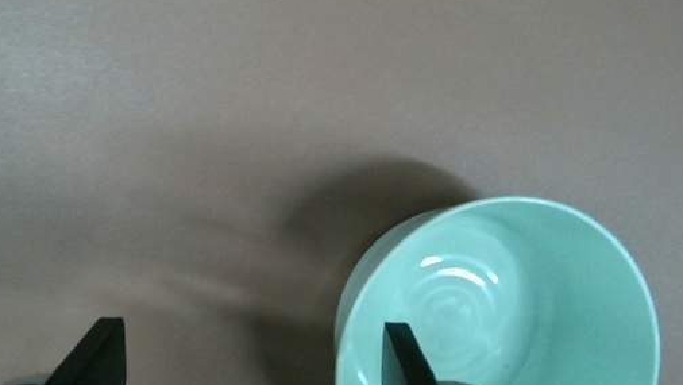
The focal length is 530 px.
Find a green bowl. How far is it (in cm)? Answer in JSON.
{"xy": [527, 305], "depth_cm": 22.5}
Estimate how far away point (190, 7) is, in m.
0.199
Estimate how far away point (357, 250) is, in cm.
21.4
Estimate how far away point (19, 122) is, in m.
0.191
